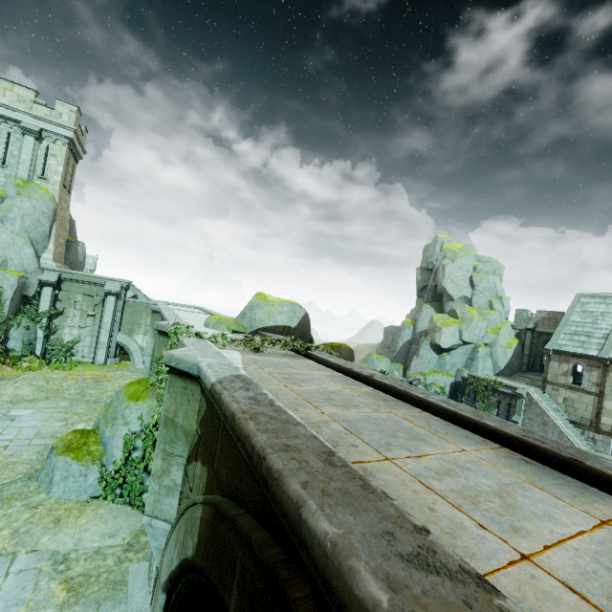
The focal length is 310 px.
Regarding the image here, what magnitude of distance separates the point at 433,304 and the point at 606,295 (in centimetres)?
1649

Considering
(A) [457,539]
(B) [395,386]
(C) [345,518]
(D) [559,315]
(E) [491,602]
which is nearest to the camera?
(E) [491,602]

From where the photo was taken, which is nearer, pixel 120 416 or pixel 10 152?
pixel 120 416

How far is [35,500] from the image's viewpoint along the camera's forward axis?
788 cm

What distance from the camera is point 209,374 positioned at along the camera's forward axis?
452cm

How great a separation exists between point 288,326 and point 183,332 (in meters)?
5.80

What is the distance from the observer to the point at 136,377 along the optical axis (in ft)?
65.4

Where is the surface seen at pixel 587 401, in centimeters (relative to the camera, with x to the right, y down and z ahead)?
(2338, 790, 2541)

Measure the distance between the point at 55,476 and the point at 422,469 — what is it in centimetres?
975

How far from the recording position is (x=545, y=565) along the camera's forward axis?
78.5 inches

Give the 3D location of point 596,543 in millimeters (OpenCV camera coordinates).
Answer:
(2206, 1806, 2326)

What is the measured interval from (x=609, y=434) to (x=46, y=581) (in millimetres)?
34113

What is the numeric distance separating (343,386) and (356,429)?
2329 mm

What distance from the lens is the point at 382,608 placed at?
1.25m

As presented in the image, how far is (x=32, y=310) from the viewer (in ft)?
62.9

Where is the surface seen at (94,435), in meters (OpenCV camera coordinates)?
(-6.33, 3.87, 9.14)

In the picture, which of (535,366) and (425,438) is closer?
(425,438)

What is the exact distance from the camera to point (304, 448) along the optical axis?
2.60m

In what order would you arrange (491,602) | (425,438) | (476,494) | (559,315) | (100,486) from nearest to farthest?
(491,602)
(476,494)
(425,438)
(100,486)
(559,315)

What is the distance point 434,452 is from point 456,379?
115ft

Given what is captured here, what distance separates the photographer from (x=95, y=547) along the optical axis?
7074mm

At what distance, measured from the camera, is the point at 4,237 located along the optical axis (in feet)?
58.9

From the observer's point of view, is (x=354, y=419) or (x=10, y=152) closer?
(x=354, y=419)
